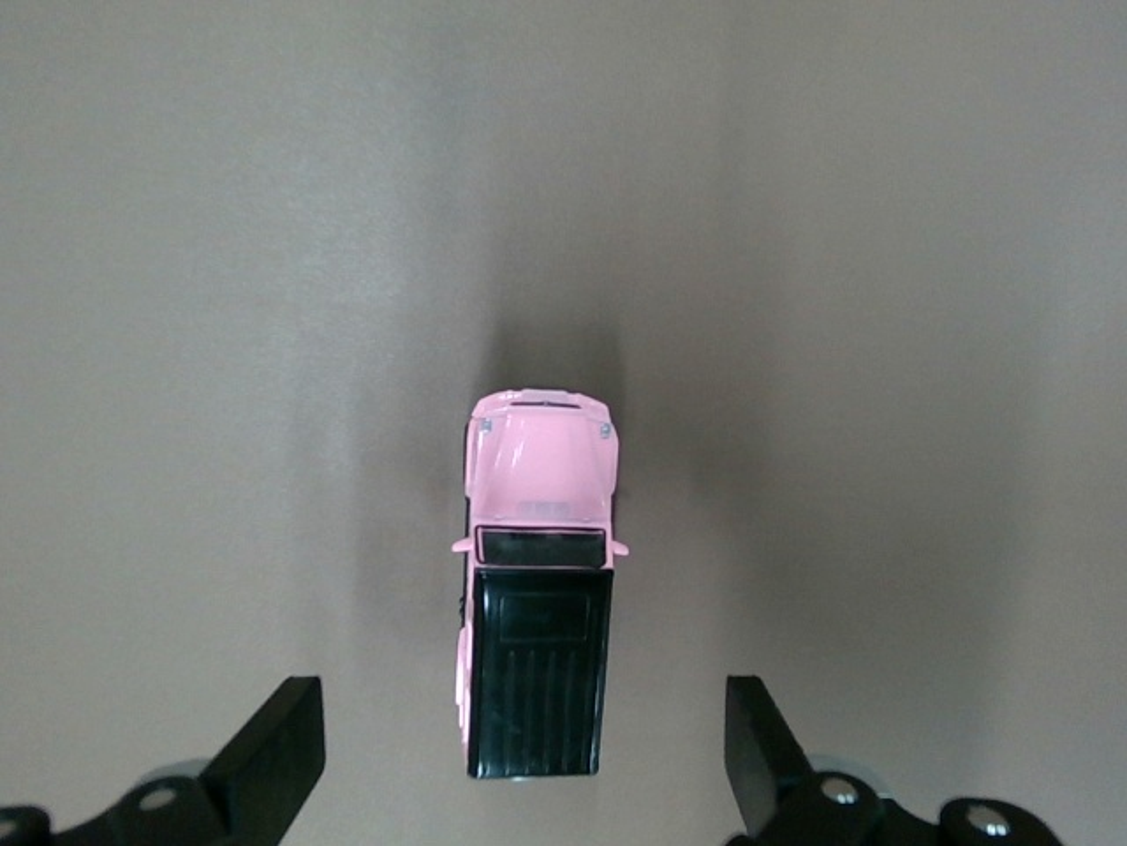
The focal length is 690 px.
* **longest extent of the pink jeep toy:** 12 cm
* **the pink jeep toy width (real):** 4 cm
